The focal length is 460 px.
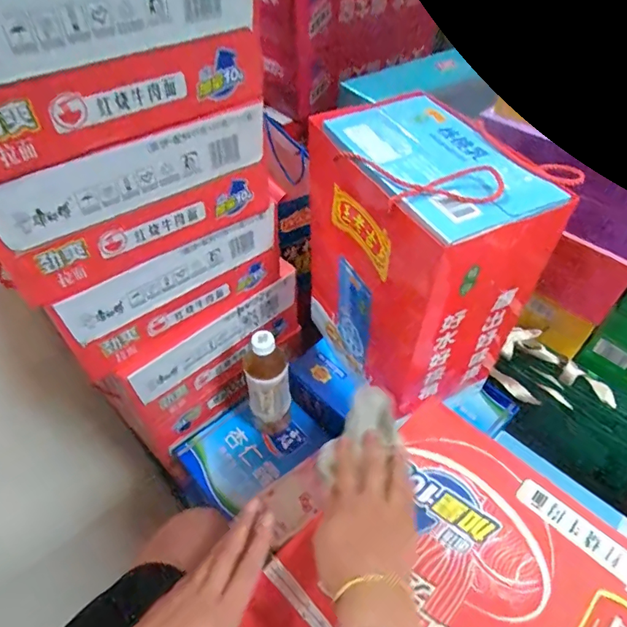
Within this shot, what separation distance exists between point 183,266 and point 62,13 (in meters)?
0.285

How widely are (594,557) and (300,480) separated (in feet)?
1.253

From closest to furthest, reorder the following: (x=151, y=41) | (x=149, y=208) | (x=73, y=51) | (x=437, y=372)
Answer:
(x=73, y=51)
(x=151, y=41)
(x=149, y=208)
(x=437, y=372)

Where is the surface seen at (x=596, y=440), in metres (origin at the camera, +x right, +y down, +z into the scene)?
(0.420, 0.188, 0.683)

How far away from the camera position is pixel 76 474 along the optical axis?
1.306 metres

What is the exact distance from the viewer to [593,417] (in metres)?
0.687

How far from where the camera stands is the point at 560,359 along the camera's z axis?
0.720 metres

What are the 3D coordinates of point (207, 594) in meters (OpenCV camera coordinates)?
(-0.087, 0.230, 0.377)

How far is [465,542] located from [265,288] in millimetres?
427

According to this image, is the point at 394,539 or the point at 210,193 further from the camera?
the point at 210,193

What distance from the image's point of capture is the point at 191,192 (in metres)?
0.514

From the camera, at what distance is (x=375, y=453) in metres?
0.479

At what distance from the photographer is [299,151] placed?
97.6 cm

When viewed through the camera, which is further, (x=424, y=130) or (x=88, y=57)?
(x=424, y=130)

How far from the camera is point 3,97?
348mm

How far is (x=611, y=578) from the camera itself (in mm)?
408

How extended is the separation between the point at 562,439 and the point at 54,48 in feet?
2.571

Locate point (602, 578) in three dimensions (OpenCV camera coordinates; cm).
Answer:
(25.7, 23.6, 40.9)

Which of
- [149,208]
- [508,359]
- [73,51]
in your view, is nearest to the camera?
[73,51]

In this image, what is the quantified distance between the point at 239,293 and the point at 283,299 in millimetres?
96

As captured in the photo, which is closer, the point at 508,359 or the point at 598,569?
the point at 598,569

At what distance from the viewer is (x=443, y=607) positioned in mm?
396
